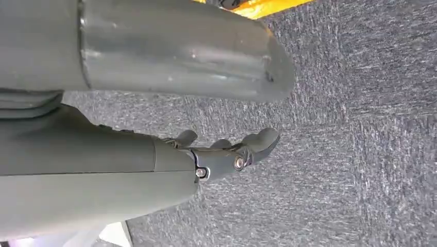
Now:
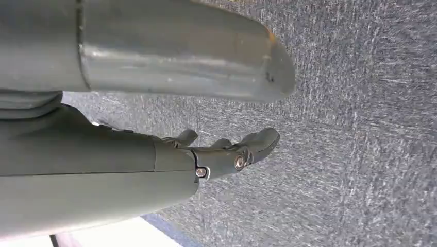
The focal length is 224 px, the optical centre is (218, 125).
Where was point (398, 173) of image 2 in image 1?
[404, 152]
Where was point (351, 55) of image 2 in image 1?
[321, 55]
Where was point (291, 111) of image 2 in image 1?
[283, 122]
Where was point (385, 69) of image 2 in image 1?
[355, 59]
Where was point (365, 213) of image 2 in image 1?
[388, 203]
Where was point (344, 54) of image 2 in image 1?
[315, 55]
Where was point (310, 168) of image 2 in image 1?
[318, 172]
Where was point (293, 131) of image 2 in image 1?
[290, 141]
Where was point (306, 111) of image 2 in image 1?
[297, 117]
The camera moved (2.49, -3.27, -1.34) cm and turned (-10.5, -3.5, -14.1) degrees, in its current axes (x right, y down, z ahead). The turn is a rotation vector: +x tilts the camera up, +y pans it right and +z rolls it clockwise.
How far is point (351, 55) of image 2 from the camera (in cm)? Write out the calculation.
In image 1: (321, 55)
Lens distortion: small
With the camera's turn undone = (321, 55) rotated by (10.5, 3.5, 14.1) degrees = (367, 37)
Disparity in y = 37 - 55 = -18 px
Pixels from centre = 37 - 125 = -88 px
Depth = (focal length * move down - pixels from centre * move ahead) / disparity = (224 * (-3.27) - (-88) * (-1.34)) / (-18) = (-732.48 - 117.92) / (-18) = -850.4 / (-18) = 47.2 cm
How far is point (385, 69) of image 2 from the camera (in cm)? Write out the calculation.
In image 1: (355, 59)
Lens distortion: small
With the camera's turn undone = (355, 59) rotated by (10.5, 3.5, 14.1) degrees = (403, 50)
Disparity in y = 50 - 69 = -19 px
Pixels from centre = 50 - 125 = -75 px
Depth = (focal length * move down - pixels from centre * move ahead) / disparity = (224 * (-3.27) - (-75) * (-1.34)) / (-19) = (-732.48 - 100.5) / (-19) = -832.98 / (-19) = 43.8 cm
